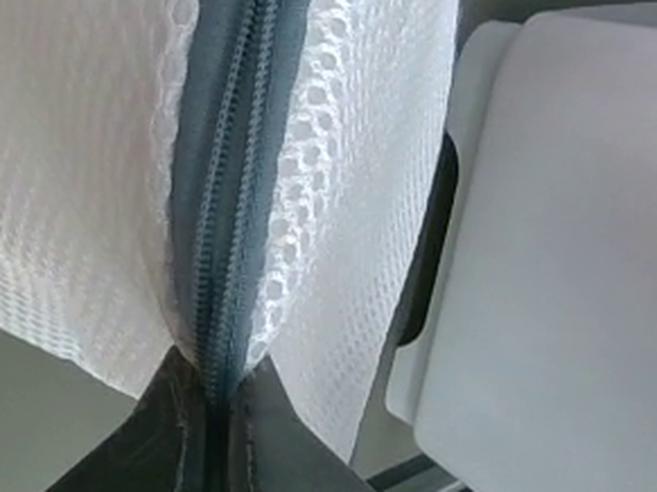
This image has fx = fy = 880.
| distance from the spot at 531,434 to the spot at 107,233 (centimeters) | 31.5 |
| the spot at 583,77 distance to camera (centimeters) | 37.7 |
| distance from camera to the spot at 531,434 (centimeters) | 41.3 |
